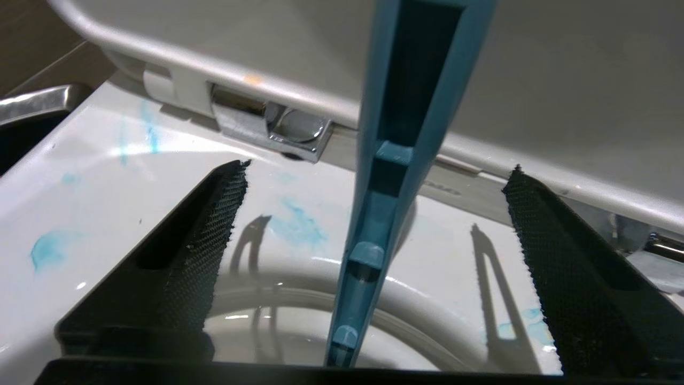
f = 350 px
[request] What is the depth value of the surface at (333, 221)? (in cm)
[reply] approximately 16.1cm
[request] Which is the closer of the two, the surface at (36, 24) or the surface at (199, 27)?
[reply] the surface at (199, 27)
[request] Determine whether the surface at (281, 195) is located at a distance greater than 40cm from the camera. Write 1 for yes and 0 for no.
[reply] 0
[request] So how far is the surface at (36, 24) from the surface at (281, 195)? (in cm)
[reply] approximately 45.7cm
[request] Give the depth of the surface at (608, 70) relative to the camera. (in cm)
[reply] approximately 9.6cm
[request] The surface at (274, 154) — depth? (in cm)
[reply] approximately 17.9cm
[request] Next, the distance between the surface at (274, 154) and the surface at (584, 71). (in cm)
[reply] approximately 13.4cm
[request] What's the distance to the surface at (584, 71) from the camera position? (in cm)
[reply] approximately 9.9cm
